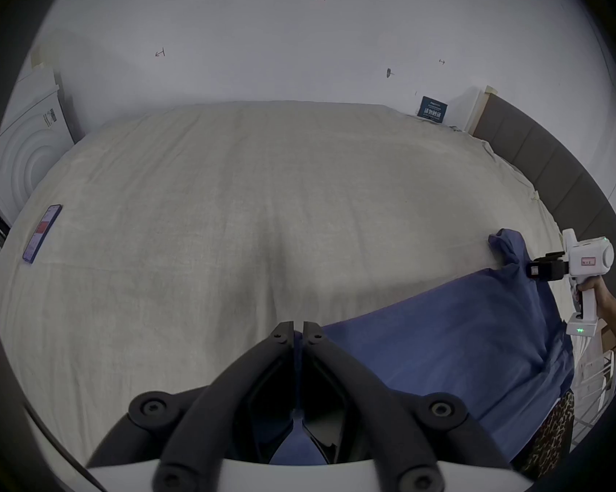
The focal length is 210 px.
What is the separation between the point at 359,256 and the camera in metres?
0.264

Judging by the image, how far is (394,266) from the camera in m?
0.263

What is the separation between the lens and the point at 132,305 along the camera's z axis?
0.182 metres

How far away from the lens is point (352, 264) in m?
0.256

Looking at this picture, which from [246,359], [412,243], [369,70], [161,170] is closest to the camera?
[246,359]

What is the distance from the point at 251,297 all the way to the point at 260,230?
3.67 inches

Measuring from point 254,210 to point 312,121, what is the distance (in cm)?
40.0

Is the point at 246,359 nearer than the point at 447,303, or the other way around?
the point at 246,359

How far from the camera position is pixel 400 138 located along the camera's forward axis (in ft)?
1.717

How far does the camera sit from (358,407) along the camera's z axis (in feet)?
0.161

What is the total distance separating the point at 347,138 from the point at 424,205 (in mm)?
259

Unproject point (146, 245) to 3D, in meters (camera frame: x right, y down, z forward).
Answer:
(-0.222, 0.002, 0.228)

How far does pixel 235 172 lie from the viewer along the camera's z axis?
1.094 feet

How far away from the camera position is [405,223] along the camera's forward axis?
0.312 m

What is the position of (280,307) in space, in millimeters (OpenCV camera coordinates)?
(-29, 66, 215)

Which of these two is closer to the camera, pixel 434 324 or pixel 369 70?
pixel 434 324

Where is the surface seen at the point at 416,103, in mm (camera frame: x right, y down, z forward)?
(550, -695, 770)

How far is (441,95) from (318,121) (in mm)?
798

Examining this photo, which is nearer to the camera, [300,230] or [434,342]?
[434,342]

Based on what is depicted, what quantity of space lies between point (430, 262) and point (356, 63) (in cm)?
85.6

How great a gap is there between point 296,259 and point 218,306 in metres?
0.107

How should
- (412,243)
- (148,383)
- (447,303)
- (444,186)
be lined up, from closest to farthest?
(148,383) → (447,303) → (412,243) → (444,186)

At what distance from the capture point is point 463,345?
0.593 ft
